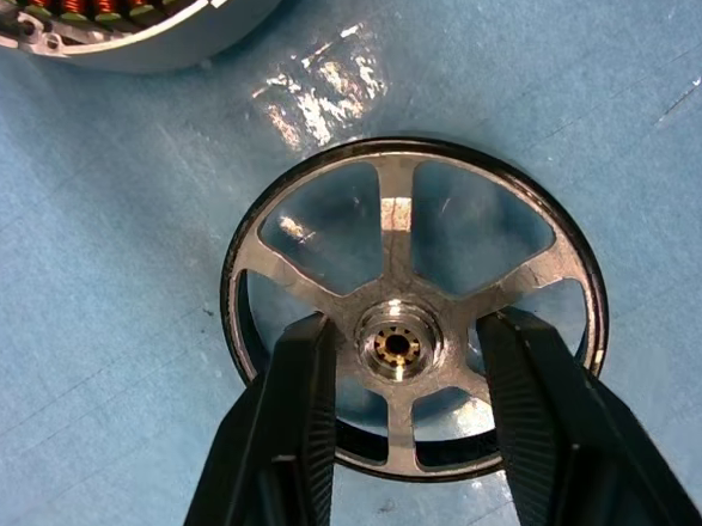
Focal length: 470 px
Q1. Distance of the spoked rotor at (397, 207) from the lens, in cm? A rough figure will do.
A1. About 9 centimetres.

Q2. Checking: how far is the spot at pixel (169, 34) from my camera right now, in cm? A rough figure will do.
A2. About 9 centimetres.

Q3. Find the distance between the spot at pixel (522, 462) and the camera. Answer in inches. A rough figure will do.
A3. About 3 inches.

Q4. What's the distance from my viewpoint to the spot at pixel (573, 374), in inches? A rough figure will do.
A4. About 3 inches.

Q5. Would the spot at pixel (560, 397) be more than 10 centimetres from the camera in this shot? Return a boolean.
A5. False

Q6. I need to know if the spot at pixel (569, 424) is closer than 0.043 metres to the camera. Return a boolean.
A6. False

